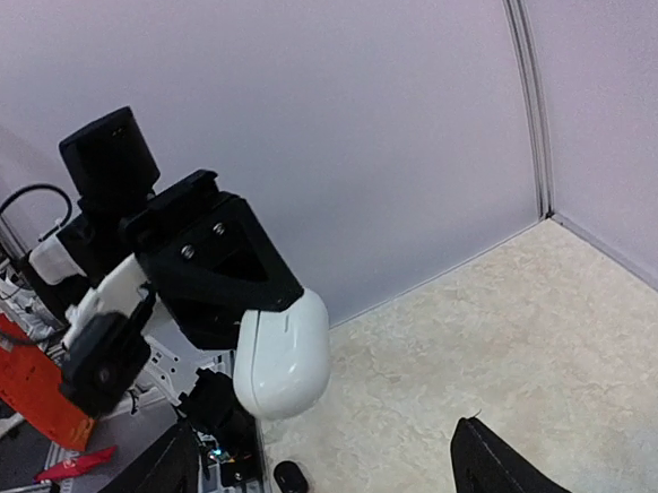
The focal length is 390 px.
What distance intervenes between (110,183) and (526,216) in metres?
0.833

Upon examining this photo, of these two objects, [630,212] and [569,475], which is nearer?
[569,475]

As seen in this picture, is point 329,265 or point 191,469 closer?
point 191,469

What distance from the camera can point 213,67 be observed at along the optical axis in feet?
1.727

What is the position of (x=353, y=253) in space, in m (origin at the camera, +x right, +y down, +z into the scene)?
(0.046, 0.014, 0.739)

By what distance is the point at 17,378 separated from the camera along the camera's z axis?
0.556m

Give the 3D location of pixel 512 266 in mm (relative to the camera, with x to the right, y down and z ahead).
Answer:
(356, 38, 690)

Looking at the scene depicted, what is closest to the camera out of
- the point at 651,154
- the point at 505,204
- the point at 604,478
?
the point at 604,478

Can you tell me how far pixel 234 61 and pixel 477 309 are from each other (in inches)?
22.59

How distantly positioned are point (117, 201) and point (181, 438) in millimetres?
203

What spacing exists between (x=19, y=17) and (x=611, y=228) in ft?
3.640

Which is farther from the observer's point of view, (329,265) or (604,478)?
(329,265)

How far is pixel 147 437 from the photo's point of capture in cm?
64.2

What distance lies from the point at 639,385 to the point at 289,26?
0.736 m

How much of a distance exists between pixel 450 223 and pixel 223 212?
2.097 feet

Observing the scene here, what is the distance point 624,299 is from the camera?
1.690 ft

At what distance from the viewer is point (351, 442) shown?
51.8 centimetres

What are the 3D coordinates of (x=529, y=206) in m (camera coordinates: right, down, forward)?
(0.457, -0.091, 0.796)

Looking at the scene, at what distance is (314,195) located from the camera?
2.182ft

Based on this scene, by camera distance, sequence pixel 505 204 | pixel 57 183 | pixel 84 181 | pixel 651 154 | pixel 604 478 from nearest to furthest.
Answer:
1. pixel 84 181
2. pixel 604 478
3. pixel 651 154
4. pixel 57 183
5. pixel 505 204

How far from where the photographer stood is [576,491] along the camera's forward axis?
1.092ft

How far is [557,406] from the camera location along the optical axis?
43.6 centimetres

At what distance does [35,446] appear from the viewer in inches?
72.83
